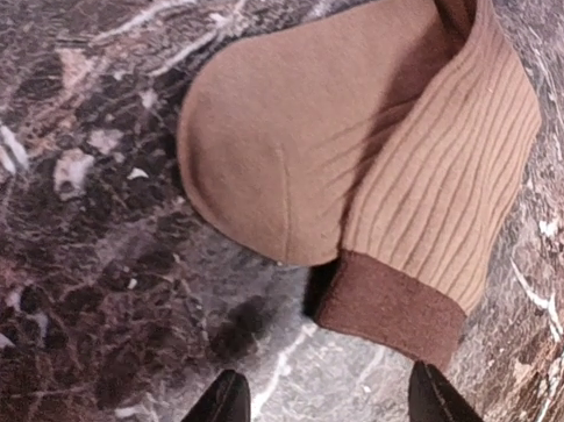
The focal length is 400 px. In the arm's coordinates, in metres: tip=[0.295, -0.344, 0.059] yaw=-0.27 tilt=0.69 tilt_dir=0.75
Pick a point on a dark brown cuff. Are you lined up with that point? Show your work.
Dark brown cuff: at (372, 301)
Where the gripper would land, going straight down: (277, 341)
Error right in the picture ≈ 0.032 m
Error up in the picture ≈ 0.014 m
Picture right, in the arm's axes = (cos(yaw), sin(yaw)) = (cos(-0.27), sin(-0.27)) = (0.964, -0.267)
Picture up, in the arm's axes = (-sin(yaw), cos(yaw)) = (0.267, 0.964)
Move = error right × picture right + error up × picture up = 0.032 × (0.964, -0.267) + 0.014 × (0.267, 0.964) = (0.035, 0.005) m
New position = tip + move = (0.295, -0.344) + (0.035, 0.005) = (0.330, -0.339) m
Length of the move = √(0.035² + 0.005²) = 0.035 m
Lined up (within 0.02 m)? 0.035 ≥ 0.02, so no
